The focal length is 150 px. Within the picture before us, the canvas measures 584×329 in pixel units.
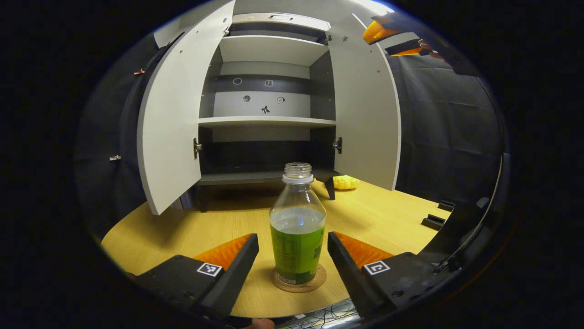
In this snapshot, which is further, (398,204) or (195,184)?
(398,204)

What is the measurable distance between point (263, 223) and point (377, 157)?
0.38 meters

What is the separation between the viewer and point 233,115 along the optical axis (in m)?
0.64

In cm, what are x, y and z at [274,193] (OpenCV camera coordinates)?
(-7.6, 14.0, 64.6)

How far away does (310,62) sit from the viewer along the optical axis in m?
0.63

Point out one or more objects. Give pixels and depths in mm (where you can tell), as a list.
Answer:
- cabinet (269, 119): 416 mm
- coaster (300, 288)
- yellow corn-like toy (346, 182): 621 mm
- bottle (297, 228): 144 mm

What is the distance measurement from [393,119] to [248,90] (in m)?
0.67

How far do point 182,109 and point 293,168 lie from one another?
31.0 cm

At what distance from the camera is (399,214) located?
39.9 centimetres

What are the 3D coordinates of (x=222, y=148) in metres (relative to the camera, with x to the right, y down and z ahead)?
(-0.321, -0.096, 0.628)

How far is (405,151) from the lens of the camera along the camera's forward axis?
96.8 cm

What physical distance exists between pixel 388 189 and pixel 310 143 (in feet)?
1.63

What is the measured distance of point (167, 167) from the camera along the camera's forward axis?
202 mm

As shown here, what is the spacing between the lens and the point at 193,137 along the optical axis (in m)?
0.34

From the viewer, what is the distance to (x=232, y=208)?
48.8 centimetres

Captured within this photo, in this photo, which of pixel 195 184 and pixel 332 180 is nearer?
pixel 195 184

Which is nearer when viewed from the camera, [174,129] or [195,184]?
[174,129]

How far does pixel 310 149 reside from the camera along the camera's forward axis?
0.71m
